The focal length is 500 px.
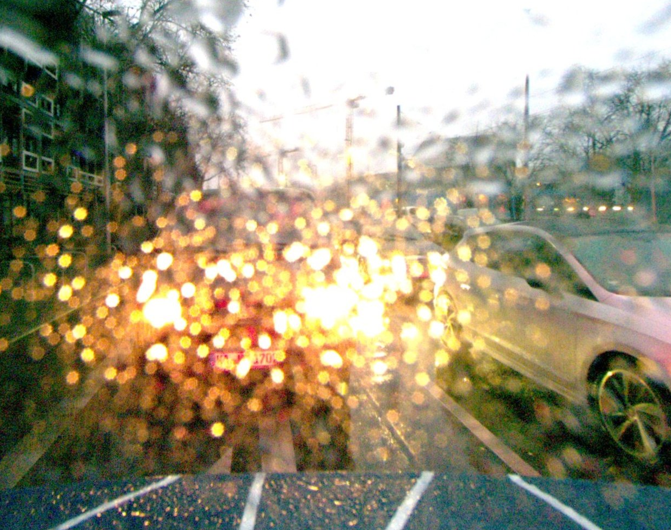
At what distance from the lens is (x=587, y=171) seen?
183 ft

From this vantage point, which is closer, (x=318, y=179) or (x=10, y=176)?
(x=10, y=176)

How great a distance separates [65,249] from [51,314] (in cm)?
1535

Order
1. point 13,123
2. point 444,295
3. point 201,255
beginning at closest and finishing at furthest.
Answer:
1. point 201,255
2. point 444,295
3. point 13,123

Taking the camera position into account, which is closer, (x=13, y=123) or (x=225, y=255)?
(x=225, y=255)

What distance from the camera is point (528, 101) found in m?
18.3

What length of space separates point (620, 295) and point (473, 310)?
122 cm

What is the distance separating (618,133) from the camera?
58.1 m

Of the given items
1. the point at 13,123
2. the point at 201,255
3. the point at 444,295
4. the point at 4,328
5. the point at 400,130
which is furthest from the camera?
the point at 400,130

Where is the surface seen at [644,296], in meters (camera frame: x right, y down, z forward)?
(2.65, 0.24, 4.89)

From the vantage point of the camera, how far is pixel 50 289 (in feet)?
36.5

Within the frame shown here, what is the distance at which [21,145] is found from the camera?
83.6 ft

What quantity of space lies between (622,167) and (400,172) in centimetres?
5019

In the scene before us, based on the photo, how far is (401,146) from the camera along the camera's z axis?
38.0 metres

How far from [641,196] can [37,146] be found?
72148 millimetres

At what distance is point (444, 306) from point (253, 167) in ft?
191

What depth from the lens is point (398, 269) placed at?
10.1 meters

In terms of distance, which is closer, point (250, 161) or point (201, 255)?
point (201, 255)

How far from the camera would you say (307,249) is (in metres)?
5.57

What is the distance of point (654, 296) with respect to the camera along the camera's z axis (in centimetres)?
491

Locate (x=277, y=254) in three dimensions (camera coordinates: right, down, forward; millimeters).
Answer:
(-669, -125, 5277)

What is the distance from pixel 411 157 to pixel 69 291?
26.6 metres

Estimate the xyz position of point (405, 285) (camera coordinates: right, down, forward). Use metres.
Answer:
(1.26, 0.37, 10.08)
